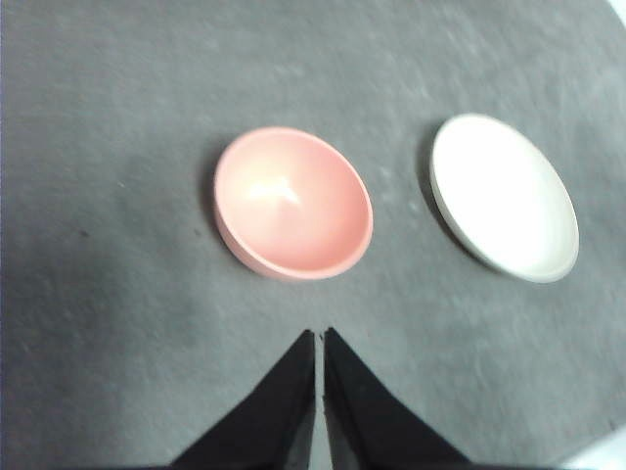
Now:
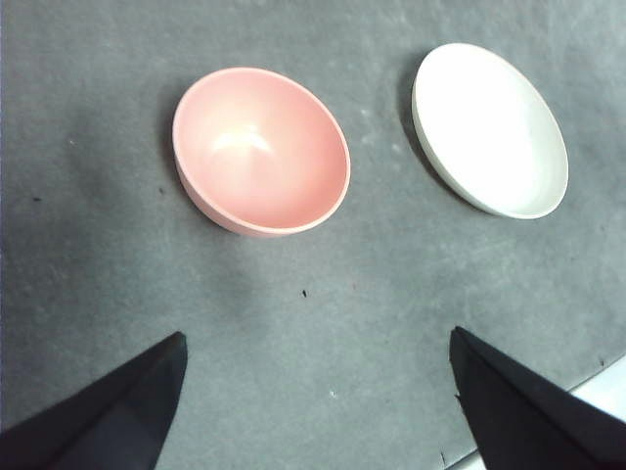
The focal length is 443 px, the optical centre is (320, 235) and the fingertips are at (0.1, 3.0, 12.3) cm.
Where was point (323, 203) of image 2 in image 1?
[344, 251]
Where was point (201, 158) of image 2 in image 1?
[236, 205]
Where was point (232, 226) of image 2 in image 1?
[259, 268]
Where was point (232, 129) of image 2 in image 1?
[265, 181]
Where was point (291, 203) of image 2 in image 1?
[315, 250]
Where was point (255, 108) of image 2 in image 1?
[287, 164]
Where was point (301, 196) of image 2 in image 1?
[324, 244]
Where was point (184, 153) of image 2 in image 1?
[222, 200]
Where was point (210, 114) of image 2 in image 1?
[248, 167]
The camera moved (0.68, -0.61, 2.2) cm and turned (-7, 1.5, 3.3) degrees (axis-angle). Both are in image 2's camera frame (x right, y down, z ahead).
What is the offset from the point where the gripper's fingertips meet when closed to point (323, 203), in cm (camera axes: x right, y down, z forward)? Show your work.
Same point in image 1: (344, 251)
Lens distortion: small
Without the rotation = (344, 251) rotated by (7, -1.5, -3.3) degrees = (332, 196)
Shift in x = 332 - 323 = 9 px, too small to triangulate
Depth by eye ≈ 31.1 cm
Right of the camera = (x - centre x) * depth / focal length = (323 - 320) * 31.1 / 443 = 0.2 cm
Down from the camera = (y - centre y) * depth / focal length = (203 - 235) * 31.1 / 443 = -2.2 cm
Offset = (right, down, depth) - fingertips = (0.2, -2.2, 31.1) - (0.1, 3.0, 12.3) = (0.1, -5.2, 18.8) cm
Is that point where the fingertips would close? no
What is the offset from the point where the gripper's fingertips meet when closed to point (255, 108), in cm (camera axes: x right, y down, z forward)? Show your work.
Same point in image 1: (287, 164)
Lens distortion: small
Without the rotation = (287, 164) rotated by (7, -1.5, -3.3) degrees = (268, 109)
Shift in x = 268 - 255 = 13 px
Pixels from centre = 268 - 320 = -52 px
Depth = (focal length * move right - pixels from centre * move ahead) / shift = (443 * 0.68 - (-52) * 2.2) / 13 = (301.24 - (-114.4)) / 13 = 415.64 / 13 = 32.0 cm
Right of the camera = (x - centre x) * depth / focal length = (255 - 320) * 32.0 / 443 = -4.7 cm
Down from the camera = (y - centre y) * depth / focal length = (108 - 235) * 32.0 / 443 = -9.2 cm
Offset = (right, down, depth) - fingertips = (-4.7, -9.2, 32.0) - (0.1, 3.0, 12.3) = (-4.8, -12.2, 19.7) cm
Is that point where the fingertips would close? no
